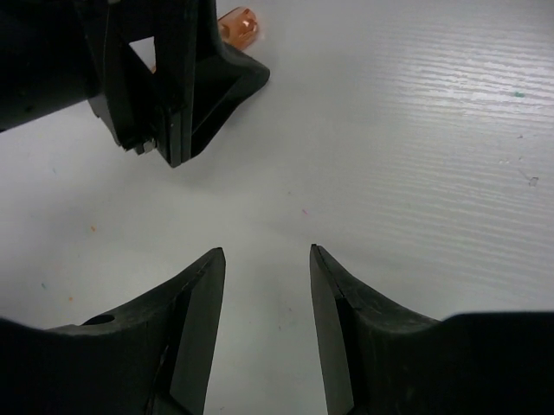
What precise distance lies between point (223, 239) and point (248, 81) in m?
0.107

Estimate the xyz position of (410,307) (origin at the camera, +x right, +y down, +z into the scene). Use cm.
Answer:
(7.8, 5.8, 20.2)

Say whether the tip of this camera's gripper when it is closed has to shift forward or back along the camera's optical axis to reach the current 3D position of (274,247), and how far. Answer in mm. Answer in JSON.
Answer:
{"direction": "forward", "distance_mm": 80}

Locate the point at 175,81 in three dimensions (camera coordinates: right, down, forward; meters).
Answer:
(-0.041, -0.051, 0.136)

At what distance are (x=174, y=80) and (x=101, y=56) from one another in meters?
0.027

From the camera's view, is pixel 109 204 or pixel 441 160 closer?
pixel 441 160

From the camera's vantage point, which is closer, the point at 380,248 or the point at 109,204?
the point at 380,248

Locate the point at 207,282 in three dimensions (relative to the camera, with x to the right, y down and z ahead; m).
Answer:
(-0.024, 0.025, 0.116)

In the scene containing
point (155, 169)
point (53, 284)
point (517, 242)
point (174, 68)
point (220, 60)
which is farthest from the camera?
point (53, 284)

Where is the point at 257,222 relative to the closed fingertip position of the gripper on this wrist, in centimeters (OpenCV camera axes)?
(-0.9, -1.1, 8.3)

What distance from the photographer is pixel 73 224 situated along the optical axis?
0.291m

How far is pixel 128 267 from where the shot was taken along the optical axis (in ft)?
0.895

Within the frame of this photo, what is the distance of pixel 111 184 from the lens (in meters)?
0.273

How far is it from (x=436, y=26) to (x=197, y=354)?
0.662 feet

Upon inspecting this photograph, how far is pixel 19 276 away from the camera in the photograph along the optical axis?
1.045 ft

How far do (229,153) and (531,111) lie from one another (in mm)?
175

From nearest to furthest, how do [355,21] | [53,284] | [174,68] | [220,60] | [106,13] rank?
[106,13]
[174,68]
[220,60]
[355,21]
[53,284]

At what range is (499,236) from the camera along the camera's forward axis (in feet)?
0.603

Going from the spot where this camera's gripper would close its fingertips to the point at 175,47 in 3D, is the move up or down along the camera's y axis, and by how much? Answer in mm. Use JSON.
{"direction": "up", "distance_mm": 77}

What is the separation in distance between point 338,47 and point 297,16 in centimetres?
3.5

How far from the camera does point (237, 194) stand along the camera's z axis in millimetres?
236

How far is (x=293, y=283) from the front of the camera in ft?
0.742

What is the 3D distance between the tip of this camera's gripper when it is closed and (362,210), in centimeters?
8.3

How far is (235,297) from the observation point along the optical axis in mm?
242

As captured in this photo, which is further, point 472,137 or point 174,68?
point 472,137

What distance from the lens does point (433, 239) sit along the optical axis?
0.641 ft

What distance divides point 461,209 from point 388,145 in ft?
0.178
